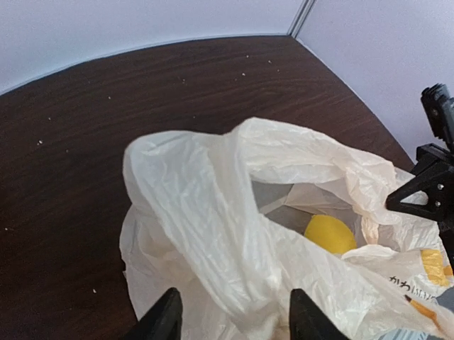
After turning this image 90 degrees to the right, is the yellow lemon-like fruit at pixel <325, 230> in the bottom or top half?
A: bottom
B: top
A

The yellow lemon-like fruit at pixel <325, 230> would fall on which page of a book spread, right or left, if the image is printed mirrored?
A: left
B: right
A

